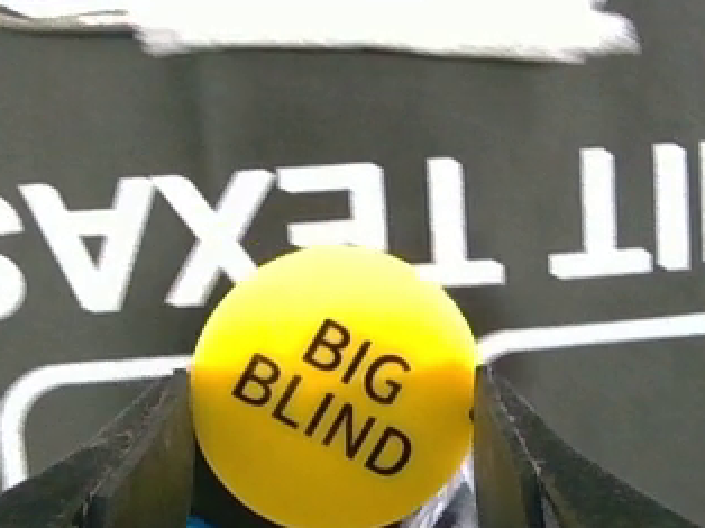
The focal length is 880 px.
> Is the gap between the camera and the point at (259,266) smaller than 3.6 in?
no
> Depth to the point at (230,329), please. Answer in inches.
The estimated depth of the point at (230,329) from the camera is 5.6 in.
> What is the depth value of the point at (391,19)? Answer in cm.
The distance from the camera to the point at (391,19) is 14.1 cm.
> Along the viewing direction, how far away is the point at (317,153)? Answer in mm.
The camera is separated from the point at (317,153) by 151 mm.
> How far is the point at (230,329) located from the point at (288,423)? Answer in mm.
The actual distance between the point at (230,329) and the point at (288,423) is close to 18 mm.
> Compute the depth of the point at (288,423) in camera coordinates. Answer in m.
Seen from the camera, the point at (288,423) lies at a depth of 0.141 m.
